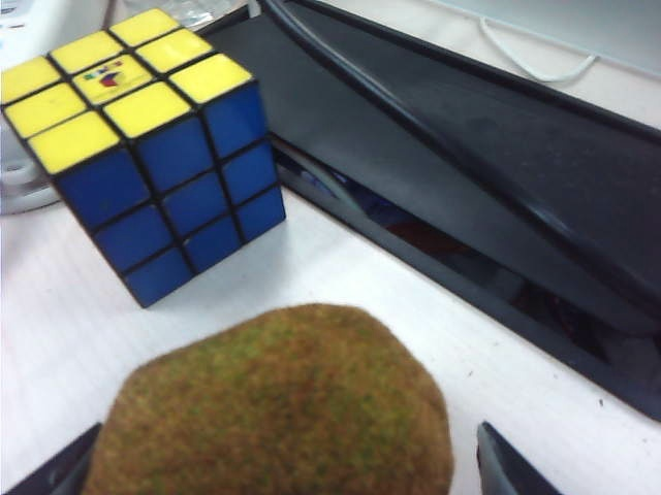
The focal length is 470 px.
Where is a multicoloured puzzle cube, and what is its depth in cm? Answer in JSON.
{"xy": [151, 151], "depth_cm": 11.6}
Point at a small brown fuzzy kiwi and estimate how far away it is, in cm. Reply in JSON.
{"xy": [275, 406], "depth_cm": 7.8}
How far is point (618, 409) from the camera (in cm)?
12.1
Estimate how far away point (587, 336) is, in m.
0.13
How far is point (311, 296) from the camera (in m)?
0.15
